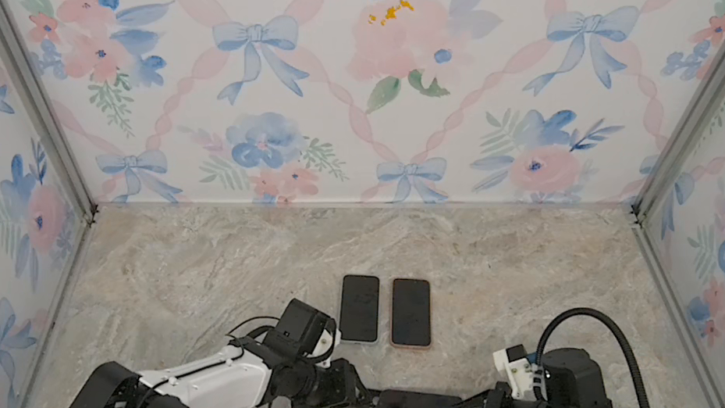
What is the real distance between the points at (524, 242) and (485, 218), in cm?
9.6
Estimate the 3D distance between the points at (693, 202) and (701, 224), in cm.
5.3
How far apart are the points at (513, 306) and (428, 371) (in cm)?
21.9
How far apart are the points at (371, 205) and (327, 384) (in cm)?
52.8
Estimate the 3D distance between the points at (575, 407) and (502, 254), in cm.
51.4
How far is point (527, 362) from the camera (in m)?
0.83
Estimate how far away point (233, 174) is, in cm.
120.7
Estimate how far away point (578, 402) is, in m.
0.68
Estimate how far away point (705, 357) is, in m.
1.07
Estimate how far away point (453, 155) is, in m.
1.17
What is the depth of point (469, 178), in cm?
122.0
